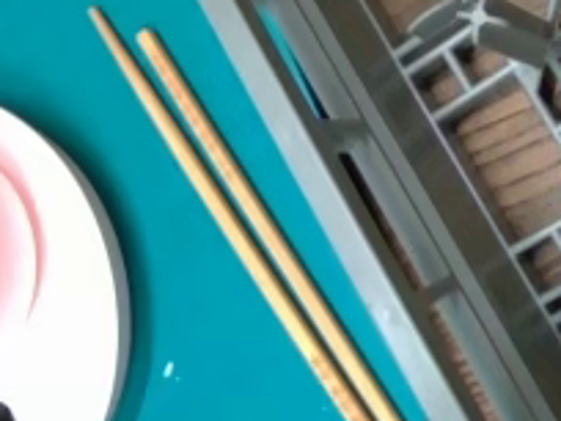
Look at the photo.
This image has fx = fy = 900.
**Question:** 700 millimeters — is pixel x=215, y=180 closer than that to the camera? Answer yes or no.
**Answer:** yes

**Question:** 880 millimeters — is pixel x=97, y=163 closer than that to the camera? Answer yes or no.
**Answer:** yes

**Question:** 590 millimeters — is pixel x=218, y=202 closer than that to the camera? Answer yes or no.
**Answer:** yes

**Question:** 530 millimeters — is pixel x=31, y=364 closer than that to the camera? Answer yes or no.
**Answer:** yes

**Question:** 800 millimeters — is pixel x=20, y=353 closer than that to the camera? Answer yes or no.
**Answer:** yes

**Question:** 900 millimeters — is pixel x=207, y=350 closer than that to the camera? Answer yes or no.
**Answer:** yes

